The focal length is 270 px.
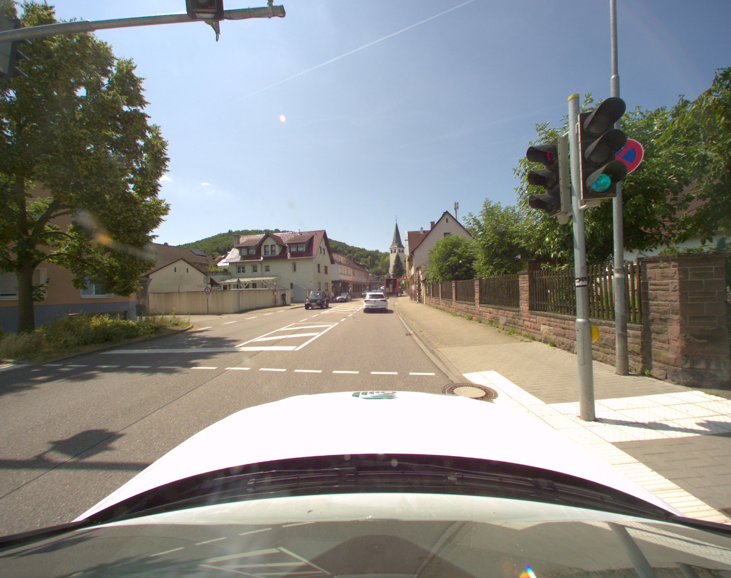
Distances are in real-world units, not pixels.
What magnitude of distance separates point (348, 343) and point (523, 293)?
5203mm

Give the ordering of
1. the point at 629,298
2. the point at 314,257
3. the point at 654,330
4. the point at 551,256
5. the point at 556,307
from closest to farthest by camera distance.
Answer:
1. the point at 654,330
2. the point at 629,298
3. the point at 556,307
4. the point at 551,256
5. the point at 314,257

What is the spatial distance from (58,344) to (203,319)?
12.1 m

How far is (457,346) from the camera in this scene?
6774mm

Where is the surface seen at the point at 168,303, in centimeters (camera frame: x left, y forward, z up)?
(1850, 2504, -143)

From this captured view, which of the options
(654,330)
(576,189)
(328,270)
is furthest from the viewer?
(328,270)

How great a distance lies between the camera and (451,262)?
60.0 feet

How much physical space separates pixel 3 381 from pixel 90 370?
1.11 meters

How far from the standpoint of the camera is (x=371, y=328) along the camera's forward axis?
36.7ft

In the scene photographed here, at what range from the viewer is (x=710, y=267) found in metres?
3.68

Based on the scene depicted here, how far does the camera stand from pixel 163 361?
20.0 feet

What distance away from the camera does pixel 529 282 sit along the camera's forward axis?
7.43m

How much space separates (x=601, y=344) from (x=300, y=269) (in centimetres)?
4018

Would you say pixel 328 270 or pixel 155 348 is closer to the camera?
pixel 155 348

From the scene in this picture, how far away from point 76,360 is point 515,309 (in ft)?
37.6

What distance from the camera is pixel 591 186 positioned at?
286cm

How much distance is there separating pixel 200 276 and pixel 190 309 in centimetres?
811

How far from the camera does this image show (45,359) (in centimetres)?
626

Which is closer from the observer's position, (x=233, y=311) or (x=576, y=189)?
(x=576, y=189)

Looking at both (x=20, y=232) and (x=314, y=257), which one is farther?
(x=314, y=257)

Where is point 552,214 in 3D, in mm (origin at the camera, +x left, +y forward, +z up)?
(-2246, 3376, 891)

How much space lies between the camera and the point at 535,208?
3508 mm

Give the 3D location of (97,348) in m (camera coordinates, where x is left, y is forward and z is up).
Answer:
(7.57, 7.59, -1.67)
